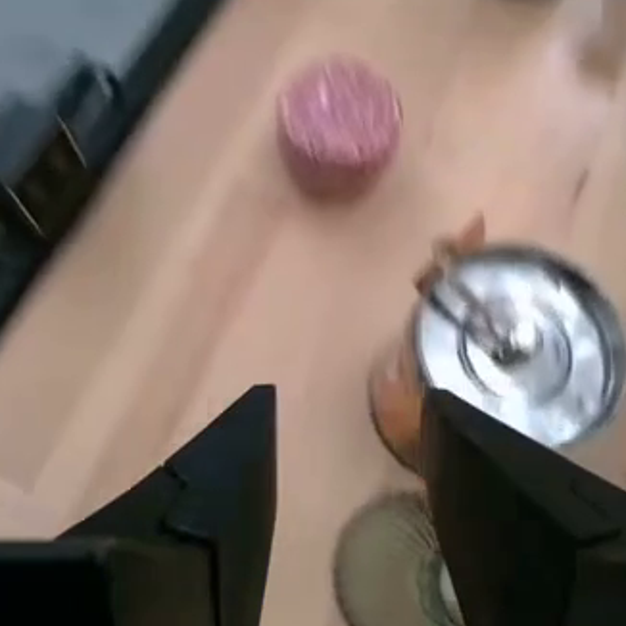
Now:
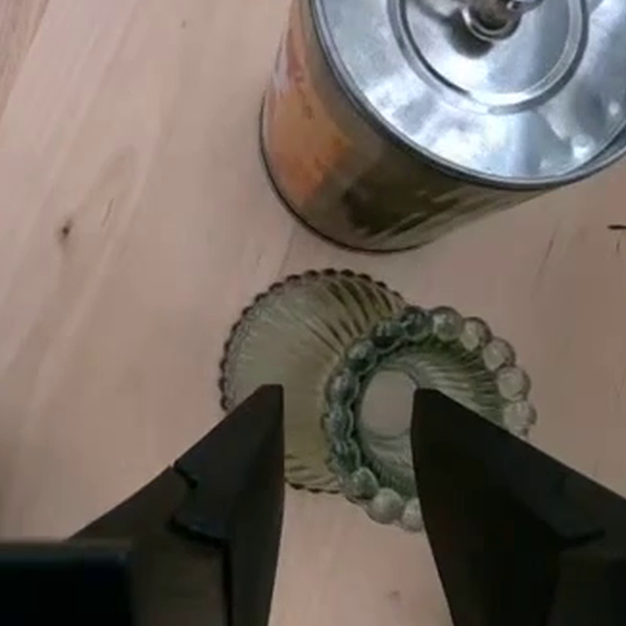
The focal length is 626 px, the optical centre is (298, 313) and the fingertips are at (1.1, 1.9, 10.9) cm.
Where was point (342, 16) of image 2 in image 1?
[431, 351]
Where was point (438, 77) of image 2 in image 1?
[485, 385]
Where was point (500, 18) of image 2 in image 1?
[519, 354]
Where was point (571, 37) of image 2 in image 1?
[562, 365]
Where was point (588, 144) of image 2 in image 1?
[576, 426]
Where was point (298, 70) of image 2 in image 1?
[403, 372]
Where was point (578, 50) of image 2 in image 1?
[567, 373]
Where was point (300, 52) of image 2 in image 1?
[405, 365]
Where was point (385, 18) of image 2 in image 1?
[454, 350]
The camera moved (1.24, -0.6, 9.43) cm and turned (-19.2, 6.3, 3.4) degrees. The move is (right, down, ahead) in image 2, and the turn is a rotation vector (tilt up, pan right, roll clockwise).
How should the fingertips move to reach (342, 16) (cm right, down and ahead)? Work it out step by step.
Same point in image 1: (431, 351)
Lens distortion: small
Without the rotation = (431, 351) rotated by (19.2, -6.3, -3.4) degrees = (359, 132)
Disparity in y = 132 - 16 = 116 px
Pixels from centre = 132 - 313 = -181 px
Depth = (focal length * move down - pixels from centre * move ahead) / disparity = (626 * (-0.6) - (-181) * 9.43) / 116 = (-375.6 - (-1706.83)) / 116 = 1331.23 / 116 = 11.5 cm
Right of the camera = (x - centre x) * depth / focal length = (342 - 298) * 11.5 / 626 = 0.8 cm
Down from the camera = (y - centre y) * depth / focal length = (16 - 313) * 11.5 / 626 = -5.5 cm
From the fingertips = (right, down, depth) - fingertips = (0.8, -5.5, 11.5) - (1.1, 1.9, 10.9) = (-0.3, -7.4, 0.6) cm
Would the fingertips close on that exact spot? no
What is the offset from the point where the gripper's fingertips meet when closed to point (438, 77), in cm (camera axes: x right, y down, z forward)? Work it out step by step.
Same point in image 1: (485, 385)
Lens distortion: small
Without the rotation = (485, 385) rotated by (19.2, -6.3, -3.4) degrees = (412, 164)
Disparity in y = 164 - 77 = 87 px
Pixels from centre = 164 - 313 = -149 px
Depth = (focal length * move down - pixels from centre * move ahead) / disparity = (626 * (-0.6) - (-149) * 9.43) / 87 = (-375.6 - (-1405.07)) / 87 = 1029.47 / 87 = 11.8 cm
Right of the camera = (x - centre x) * depth / focal length = (438 - 298) * 11.8 / 626 = 2.6 cm
Down from the camera = (y - centre y) * depth / focal length = (77 - 313) * 11.8 / 626 = -4.4 cm
From the fingertips = (right, down, depth) - fingertips = (2.6, -4.4, 11.8) - (1.1, 1.9, 10.9) = (1.5, -6.3, 0.9) cm
Would the fingertips close on that exact spot? no
